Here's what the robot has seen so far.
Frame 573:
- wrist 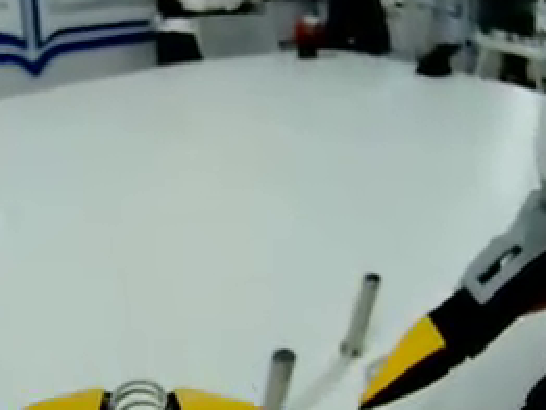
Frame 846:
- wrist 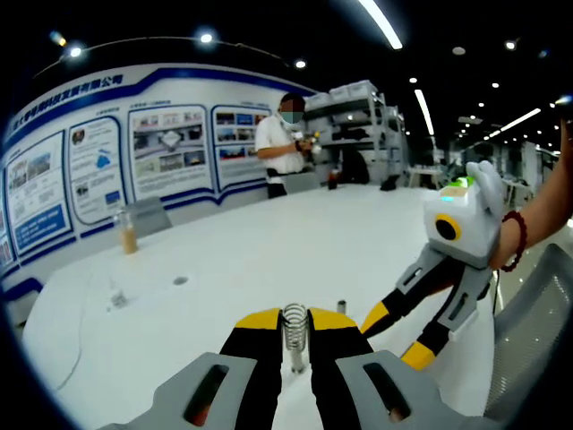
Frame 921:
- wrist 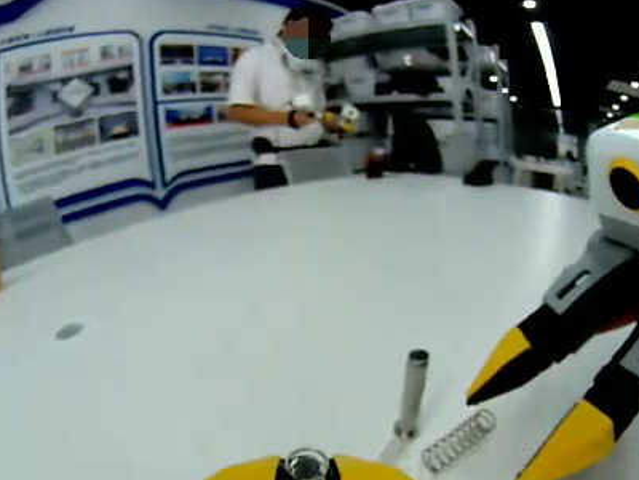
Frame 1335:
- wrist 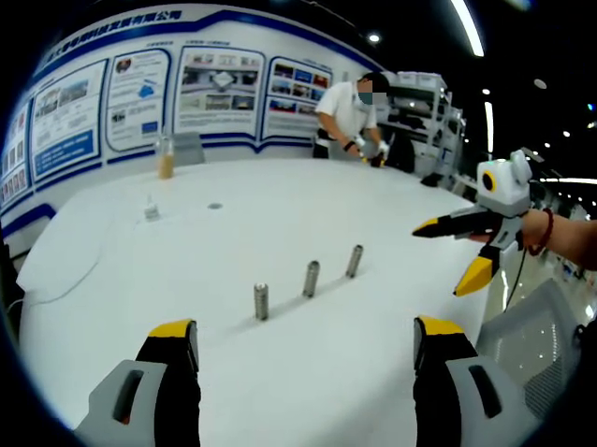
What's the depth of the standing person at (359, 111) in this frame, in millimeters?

approximately 1372 mm

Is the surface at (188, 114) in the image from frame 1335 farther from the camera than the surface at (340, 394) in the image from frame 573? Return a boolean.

true

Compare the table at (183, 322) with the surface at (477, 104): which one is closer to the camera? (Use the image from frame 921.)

the table at (183, 322)

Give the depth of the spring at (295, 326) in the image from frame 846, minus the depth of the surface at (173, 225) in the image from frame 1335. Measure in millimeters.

-271 mm

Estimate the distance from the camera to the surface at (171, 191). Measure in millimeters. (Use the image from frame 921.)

approximately 2089 mm

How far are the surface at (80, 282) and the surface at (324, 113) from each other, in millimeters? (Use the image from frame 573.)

approximately 602 mm

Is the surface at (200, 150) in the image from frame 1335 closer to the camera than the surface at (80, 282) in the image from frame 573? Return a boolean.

false

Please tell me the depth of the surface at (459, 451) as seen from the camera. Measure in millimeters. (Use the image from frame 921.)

approximately 155 mm

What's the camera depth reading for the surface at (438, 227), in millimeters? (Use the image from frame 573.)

approximately 442 mm

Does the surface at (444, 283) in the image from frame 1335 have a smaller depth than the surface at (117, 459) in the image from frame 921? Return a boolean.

false

